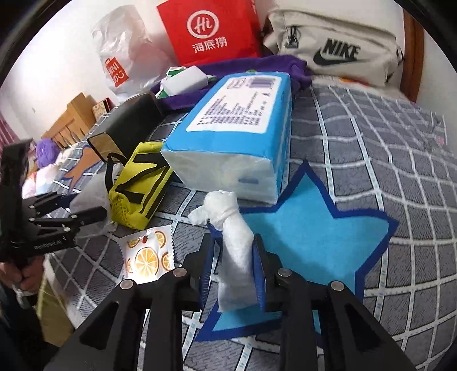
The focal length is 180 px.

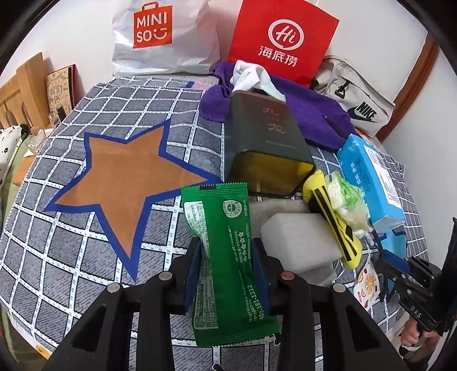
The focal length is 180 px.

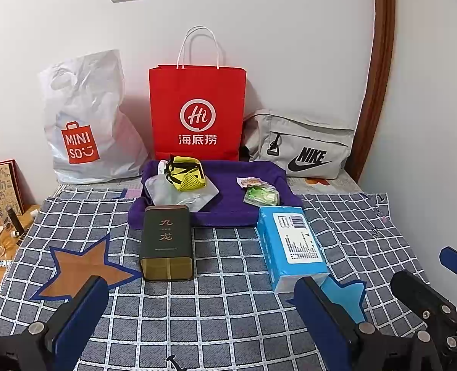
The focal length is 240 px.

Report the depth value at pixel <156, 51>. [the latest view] 542 millimeters
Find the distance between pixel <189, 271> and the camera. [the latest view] 336 millimeters
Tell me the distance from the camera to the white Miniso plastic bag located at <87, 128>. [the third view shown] 424 millimeters
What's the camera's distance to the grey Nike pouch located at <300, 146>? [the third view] 620 millimeters
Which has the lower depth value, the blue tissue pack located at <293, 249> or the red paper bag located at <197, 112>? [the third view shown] the blue tissue pack
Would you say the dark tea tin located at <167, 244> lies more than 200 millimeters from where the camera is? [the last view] yep
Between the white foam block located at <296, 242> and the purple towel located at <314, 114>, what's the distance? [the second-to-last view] 359 millimeters
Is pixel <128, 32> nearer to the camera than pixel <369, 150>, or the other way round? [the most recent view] pixel <128, 32>
